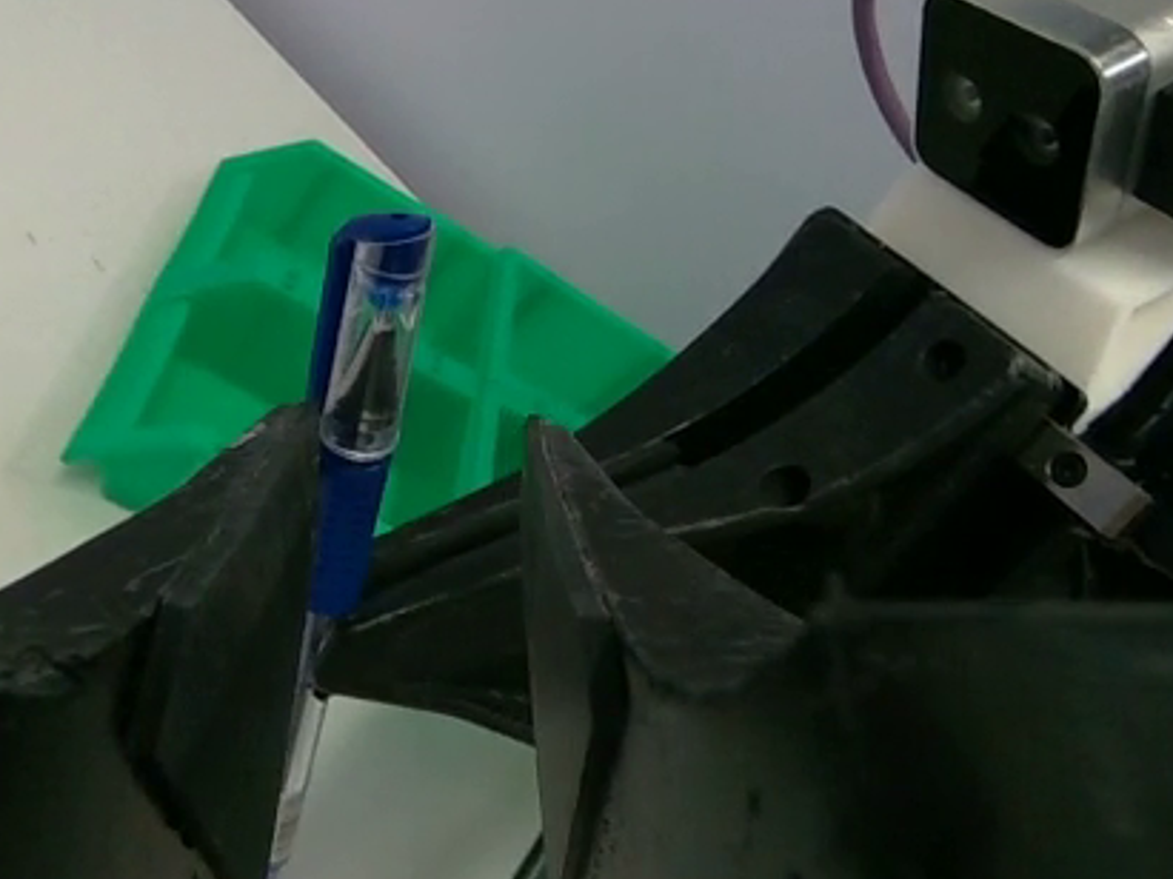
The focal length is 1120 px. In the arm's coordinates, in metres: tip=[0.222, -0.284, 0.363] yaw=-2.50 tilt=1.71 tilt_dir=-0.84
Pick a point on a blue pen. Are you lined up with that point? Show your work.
Blue pen: at (381, 261)
Going straight down, the gripper lands at: (398, 458)
Error right in the picture ≈ -0.018 m
Error up in the picture ≈ 0.003 m
Picture right, in the arm's axes = (cos(yaw), sin(yaw)) = (cos(-2.50), sin(-2.50)) = (-0.801, -0.598)
Picture up, in the arm's axes = (-sin(yaw), cos(yaw)) = (0.598, -0.801)
Move = error right * picture right + error up * picture up = -0.018 * (-0.801, -0.598) + 0.003 * (0.598, -0.801) = (0.016, 0.008) m
Goal = tip + move = (0.222, -0.284) + (0.016, 0.008) = (0.238, -0.276) m
Distance to move = sqrt(0.016^2 + 0.008^2) = 0.018 m
Lined up (within 0.02 m)? 0.018 < 0.02, so yes
